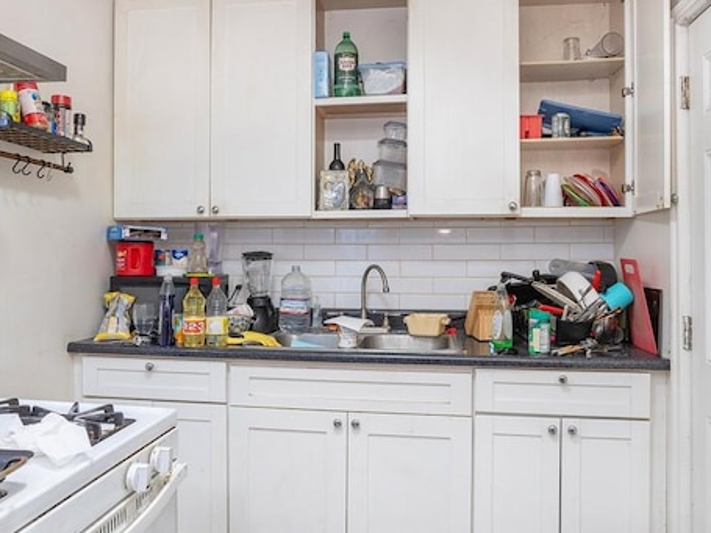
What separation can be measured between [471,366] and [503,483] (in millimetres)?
431

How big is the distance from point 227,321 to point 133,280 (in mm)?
501

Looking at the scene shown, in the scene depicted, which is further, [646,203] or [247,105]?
[247,105]

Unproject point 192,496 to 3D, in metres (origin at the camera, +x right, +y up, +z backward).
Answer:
(-0.63, -0.88, -2.02)

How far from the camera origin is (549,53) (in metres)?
2.37

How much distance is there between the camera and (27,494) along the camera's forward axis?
2.65 ft

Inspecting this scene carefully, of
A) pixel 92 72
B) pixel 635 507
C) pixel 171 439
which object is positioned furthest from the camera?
pixel 92 72

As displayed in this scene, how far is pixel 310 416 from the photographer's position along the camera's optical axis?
6.40 ft

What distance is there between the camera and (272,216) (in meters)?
2.25

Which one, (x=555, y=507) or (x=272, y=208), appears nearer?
(x=555, y=507)

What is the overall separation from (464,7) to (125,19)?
1481 mm

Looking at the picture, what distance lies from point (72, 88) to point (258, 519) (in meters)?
1.83

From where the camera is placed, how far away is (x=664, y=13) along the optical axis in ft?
5.53

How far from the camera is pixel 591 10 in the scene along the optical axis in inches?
92.6

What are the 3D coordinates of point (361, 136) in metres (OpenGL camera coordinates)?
(0.03, 0.63, -2.51)

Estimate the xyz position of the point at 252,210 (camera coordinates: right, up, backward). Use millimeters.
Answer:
(-447, 244, -2251)

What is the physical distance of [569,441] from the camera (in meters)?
1.82

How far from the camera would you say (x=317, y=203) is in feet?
7.55

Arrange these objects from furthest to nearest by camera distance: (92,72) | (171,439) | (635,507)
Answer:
(92,72) → (635,507) → (171,439)

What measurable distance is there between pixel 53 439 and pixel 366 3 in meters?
2.20

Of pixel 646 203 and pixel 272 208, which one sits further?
pixel 272 208

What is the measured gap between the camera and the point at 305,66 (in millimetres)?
2203

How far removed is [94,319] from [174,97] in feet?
3.37
